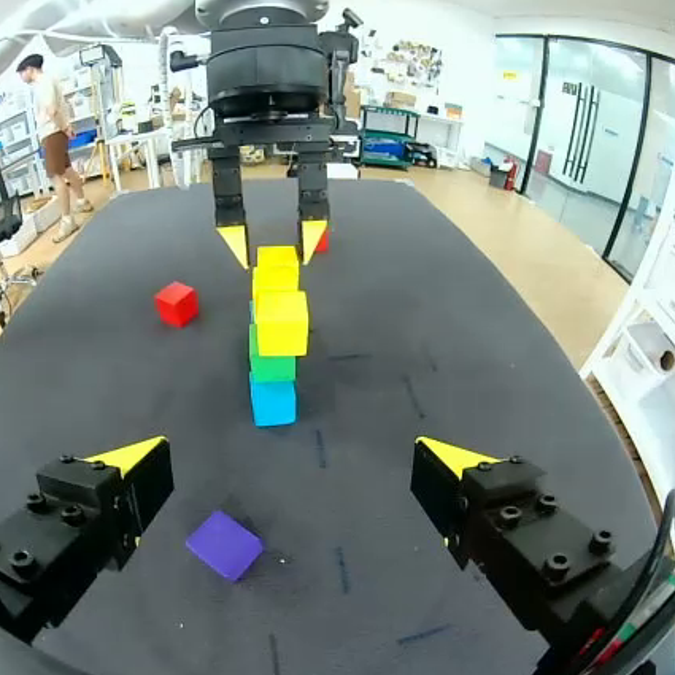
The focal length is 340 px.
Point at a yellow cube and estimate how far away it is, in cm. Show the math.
Pixel: (281, 312)
Endpoints: (281, 293), (281, 356)
Apparent span = 356 - 293 = 63 px
Real span ~ 4.0 cm
Depth = focal length * real span / apparent span = 340 * 4.0 / 63 = 21.6 cm
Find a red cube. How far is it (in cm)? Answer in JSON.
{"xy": [175, 300], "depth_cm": 30.5}
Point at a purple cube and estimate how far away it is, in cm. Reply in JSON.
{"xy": [221, 542], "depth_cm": 14.8}
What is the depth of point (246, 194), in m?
0.61
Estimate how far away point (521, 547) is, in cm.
4.3
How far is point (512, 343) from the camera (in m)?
0.31
